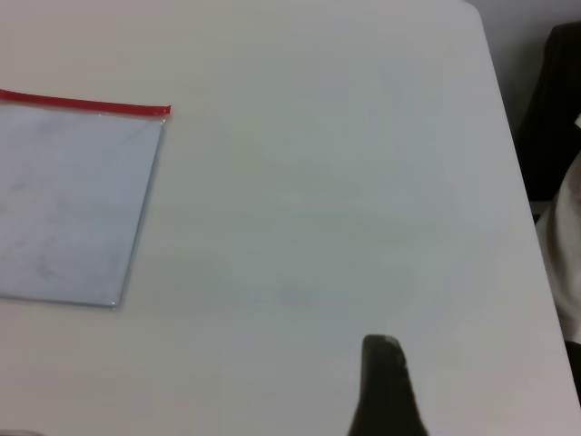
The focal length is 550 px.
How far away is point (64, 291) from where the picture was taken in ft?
1.62

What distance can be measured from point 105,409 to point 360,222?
0.29m

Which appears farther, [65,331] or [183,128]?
[183,128]

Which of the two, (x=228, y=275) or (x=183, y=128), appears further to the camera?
(x=183, y=128)

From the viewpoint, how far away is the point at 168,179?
1.850 feet

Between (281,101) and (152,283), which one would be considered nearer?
(152,283)

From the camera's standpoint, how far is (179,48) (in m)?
0.66

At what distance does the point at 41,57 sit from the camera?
0.64 metres

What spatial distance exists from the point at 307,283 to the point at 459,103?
0.989 ft

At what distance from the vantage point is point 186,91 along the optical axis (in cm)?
62.9

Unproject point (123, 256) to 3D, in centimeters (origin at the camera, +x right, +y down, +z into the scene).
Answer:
(-15.1, 3.2, 51.4)

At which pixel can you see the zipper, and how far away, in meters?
(86, 104), 0.606 meters

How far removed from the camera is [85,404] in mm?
445

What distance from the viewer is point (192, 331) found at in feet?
1.58

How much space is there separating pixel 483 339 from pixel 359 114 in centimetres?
27.9

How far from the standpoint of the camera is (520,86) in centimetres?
108.1

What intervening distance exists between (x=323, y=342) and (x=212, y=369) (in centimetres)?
9.8

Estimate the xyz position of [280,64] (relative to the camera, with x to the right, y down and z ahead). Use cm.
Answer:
(-0.6, -19.0, 66.3)
